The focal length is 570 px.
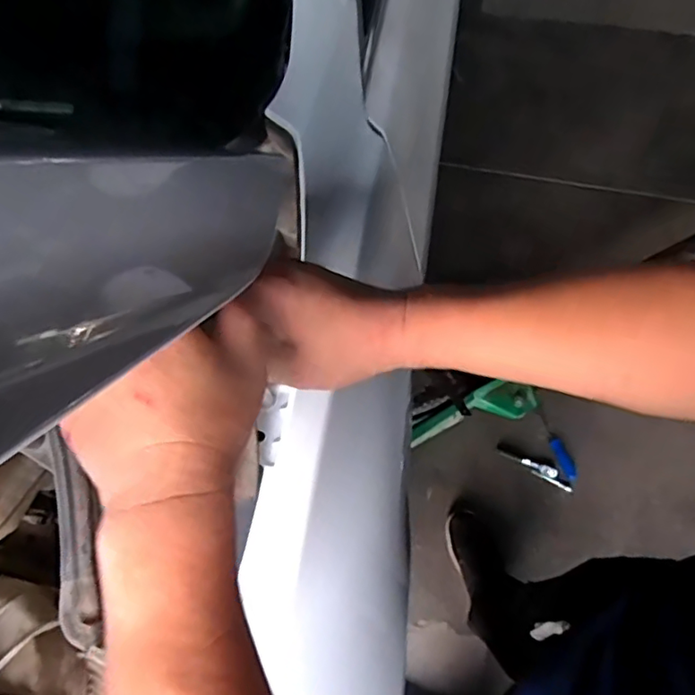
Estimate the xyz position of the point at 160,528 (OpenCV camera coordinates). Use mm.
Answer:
(-80, 78, 244)

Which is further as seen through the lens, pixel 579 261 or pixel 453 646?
pixel 579 261

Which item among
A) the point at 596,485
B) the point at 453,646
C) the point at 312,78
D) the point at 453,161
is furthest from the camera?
the point at 453,161

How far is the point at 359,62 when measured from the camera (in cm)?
57.8

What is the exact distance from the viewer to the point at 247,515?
1.471ft

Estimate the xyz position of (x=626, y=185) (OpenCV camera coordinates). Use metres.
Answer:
(1.008, -0.584, 2.057)

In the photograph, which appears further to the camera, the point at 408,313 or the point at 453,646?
the point at 453,646

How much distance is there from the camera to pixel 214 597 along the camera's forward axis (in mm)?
238

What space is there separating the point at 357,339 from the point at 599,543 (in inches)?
49.99

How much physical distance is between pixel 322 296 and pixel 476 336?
0.324 ft

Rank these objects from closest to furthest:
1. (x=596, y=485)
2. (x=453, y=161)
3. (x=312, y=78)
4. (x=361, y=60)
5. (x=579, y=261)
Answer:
1. (x=312, y=78)
2. (x=361, y=60)
3. (x=596, y=485)
4. (x=579, y=261)
5. (x=453, y=161)

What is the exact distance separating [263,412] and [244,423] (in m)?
0.205

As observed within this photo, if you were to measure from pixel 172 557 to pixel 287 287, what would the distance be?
0.173 metres

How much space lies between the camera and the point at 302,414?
0.476 meters

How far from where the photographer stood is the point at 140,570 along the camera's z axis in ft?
0.782

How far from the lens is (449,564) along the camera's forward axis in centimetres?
132.6

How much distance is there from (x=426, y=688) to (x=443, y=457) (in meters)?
0.507

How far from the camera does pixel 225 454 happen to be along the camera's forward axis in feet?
0.887

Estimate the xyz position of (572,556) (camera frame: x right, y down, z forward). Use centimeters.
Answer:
(54.0, 50.1, 136.4)

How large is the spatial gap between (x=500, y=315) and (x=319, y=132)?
0.908 feet

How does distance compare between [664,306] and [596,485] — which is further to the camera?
[596,485]

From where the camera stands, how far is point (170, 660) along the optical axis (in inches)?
8.70

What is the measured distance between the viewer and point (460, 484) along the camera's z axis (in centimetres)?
142.4
